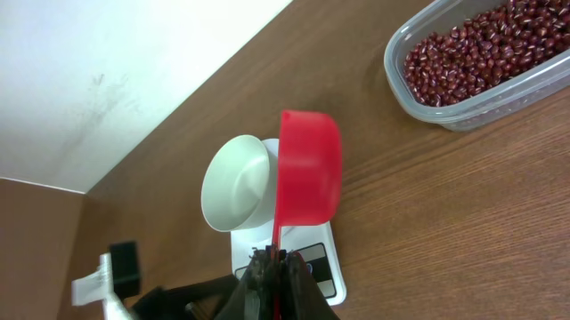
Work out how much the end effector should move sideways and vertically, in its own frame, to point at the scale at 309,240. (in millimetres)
The sideways and vertical offset from the gripper's axis to the scale at 309,240 is 29 mm to the right and 147 mm down.
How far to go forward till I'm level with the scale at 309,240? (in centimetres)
18.7 cm in the pointing direction.
